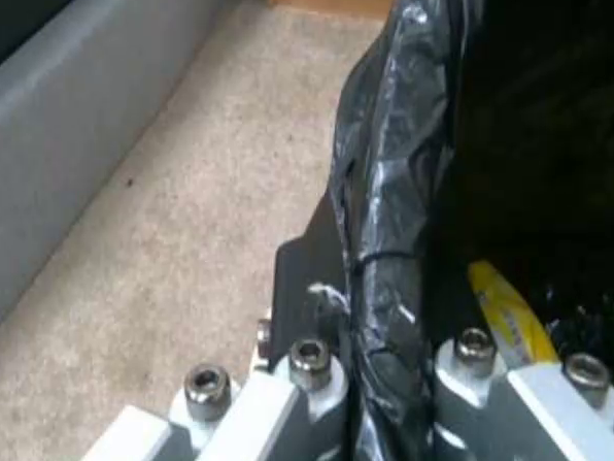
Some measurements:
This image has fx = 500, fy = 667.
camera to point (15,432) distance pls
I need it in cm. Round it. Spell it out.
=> forty-eight centimetres
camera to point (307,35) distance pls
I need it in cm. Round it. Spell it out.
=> eighty-nine centimetres
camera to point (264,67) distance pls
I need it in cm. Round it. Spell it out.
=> eighty-four centimetres
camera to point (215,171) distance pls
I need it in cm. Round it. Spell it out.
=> sixty-nine centimetres
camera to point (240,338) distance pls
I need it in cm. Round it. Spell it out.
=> fifty-three centimetres
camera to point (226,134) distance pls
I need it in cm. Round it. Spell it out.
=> seventy-four centimetres
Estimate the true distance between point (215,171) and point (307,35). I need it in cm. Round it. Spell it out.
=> thirty centimetres
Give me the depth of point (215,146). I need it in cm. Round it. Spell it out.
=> seventy-two centimetres
